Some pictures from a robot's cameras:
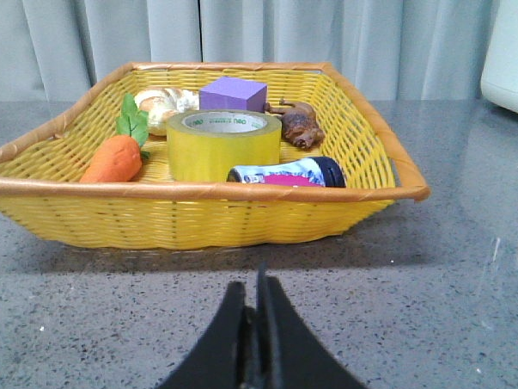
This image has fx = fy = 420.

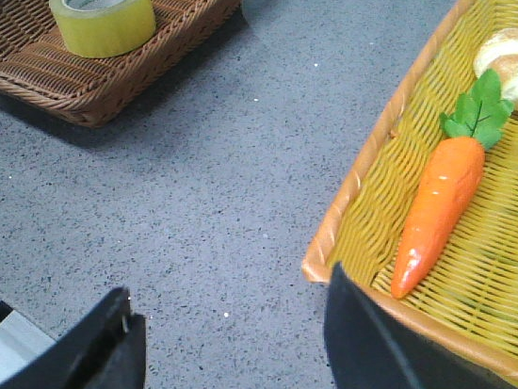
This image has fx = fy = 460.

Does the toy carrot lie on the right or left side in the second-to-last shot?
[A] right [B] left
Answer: B
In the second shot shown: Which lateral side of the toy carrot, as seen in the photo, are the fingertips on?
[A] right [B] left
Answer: B
